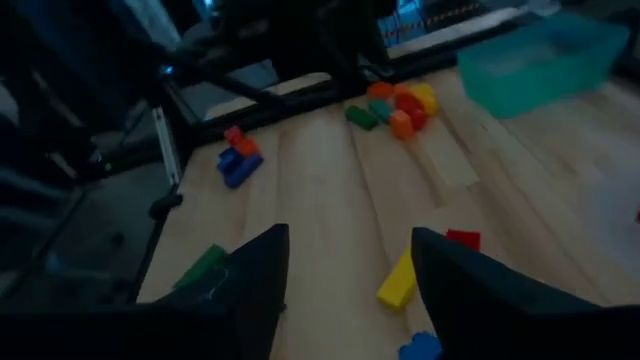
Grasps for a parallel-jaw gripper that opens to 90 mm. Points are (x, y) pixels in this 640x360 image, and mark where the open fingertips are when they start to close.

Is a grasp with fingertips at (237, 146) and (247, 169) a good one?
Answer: No

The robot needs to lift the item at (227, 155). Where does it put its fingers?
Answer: [[220, 177], [262, 149]]

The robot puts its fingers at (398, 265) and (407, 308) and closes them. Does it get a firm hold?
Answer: No

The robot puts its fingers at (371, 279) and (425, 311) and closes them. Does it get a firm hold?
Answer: Yes

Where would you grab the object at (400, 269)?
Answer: [[382, 275], [424, 297]]

